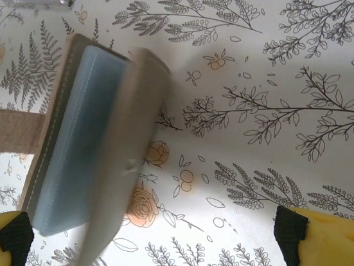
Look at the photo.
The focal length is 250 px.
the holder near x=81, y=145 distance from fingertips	0.054 m
